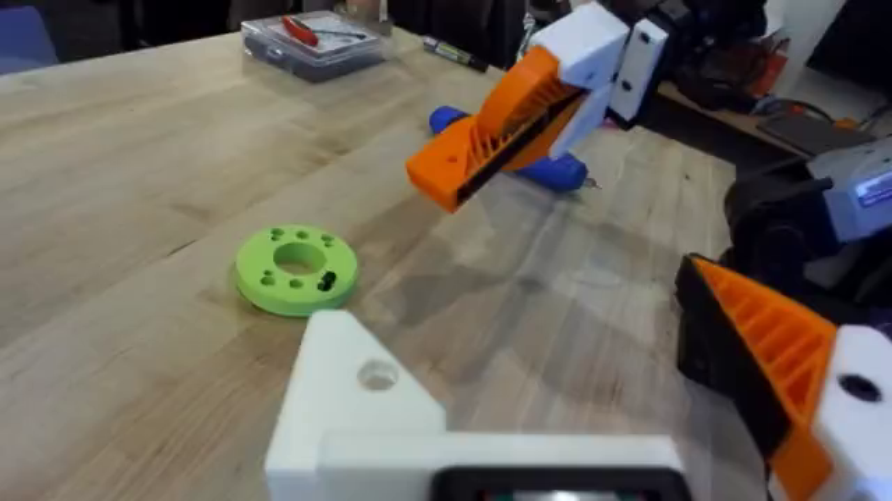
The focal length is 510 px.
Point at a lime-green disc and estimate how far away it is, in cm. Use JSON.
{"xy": [296, 262], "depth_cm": 40.1}
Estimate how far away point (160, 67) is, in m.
0.612
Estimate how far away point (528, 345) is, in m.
0.399
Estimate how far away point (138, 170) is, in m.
0.447
